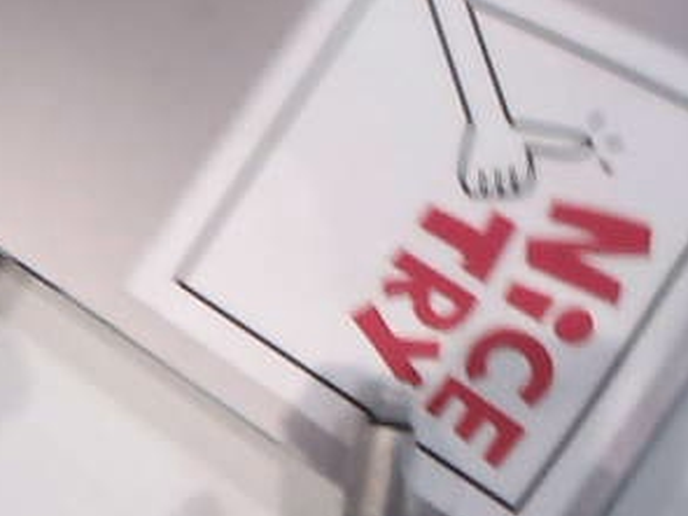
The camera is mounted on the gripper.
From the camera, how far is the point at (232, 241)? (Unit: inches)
8.0
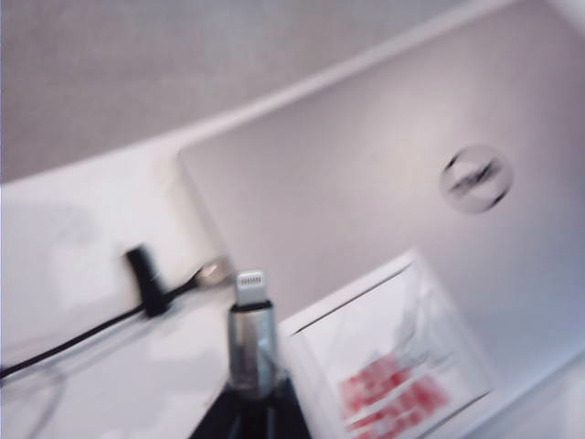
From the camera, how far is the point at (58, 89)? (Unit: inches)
12.6
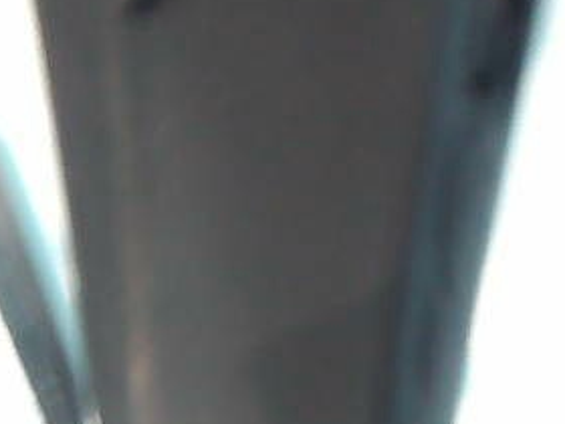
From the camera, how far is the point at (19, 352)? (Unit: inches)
6.3
